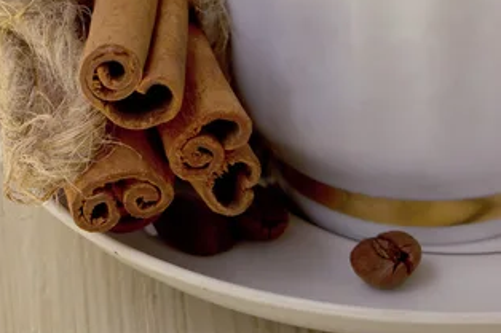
The coffee bean @ (195, 227) has a depth from the camera of 33.5 centimetres.
Judging by eye, the bundle of cinnamon stick @ (138, 50) is 31.8 centimetres from the camera.
Point (394, 219) sits 34.2 centimetres from the camera.
